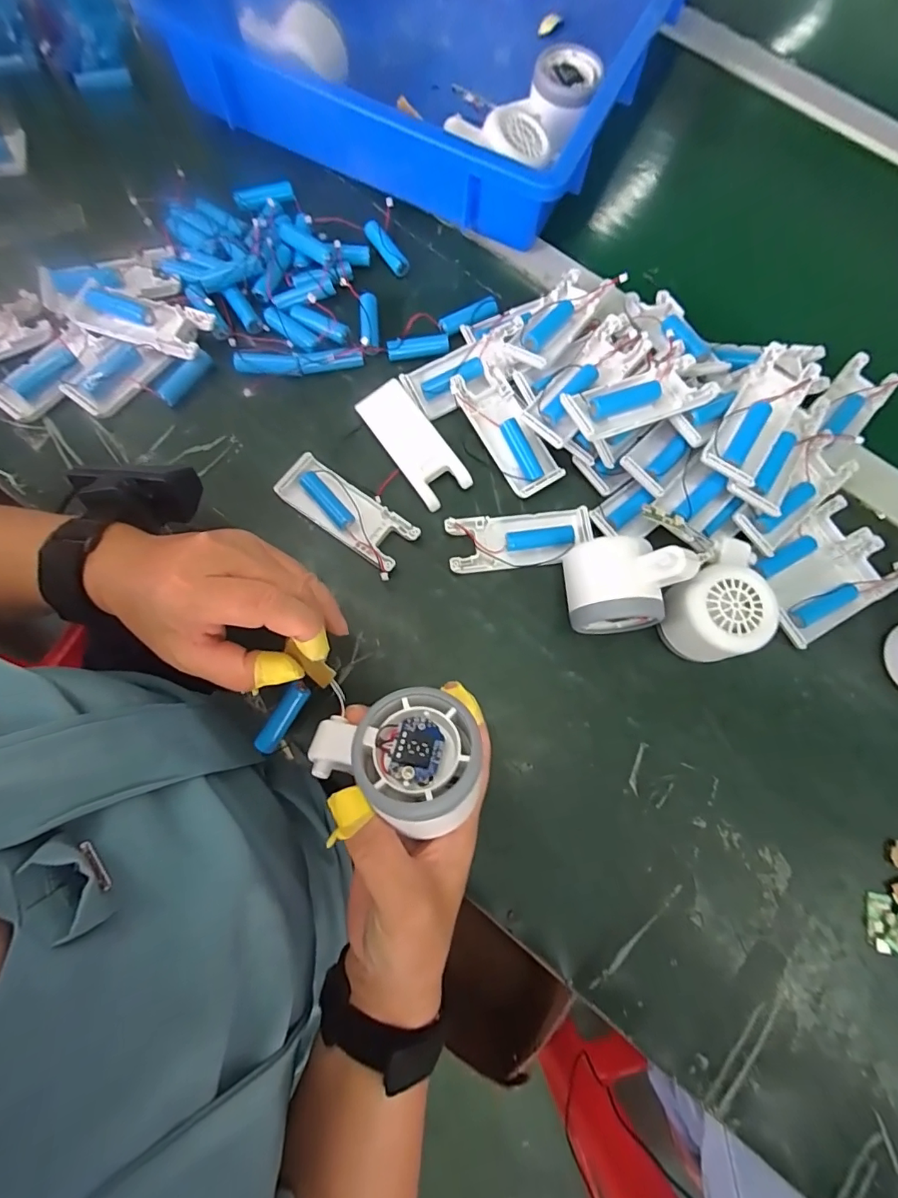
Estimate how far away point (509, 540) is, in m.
0.358
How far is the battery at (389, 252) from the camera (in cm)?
42.3
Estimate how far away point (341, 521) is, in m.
0.359
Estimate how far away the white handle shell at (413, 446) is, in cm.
37.9
